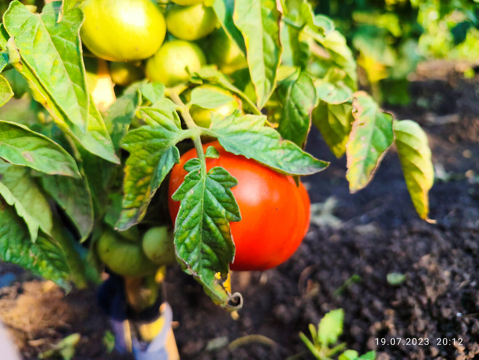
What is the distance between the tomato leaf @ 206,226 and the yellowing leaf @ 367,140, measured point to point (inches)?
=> 4.3
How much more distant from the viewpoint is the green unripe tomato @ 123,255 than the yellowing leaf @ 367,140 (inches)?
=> 1.9
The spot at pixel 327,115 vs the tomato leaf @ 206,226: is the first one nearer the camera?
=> No.
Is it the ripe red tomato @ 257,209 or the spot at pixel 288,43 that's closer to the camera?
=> ripe red tomato @ 257,209
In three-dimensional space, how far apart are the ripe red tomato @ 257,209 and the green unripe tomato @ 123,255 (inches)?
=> 4.5
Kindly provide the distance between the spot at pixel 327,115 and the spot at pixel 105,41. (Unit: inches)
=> 5.5
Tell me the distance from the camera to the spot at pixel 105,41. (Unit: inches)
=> 10.8
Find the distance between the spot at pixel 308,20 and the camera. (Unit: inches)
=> 11.7
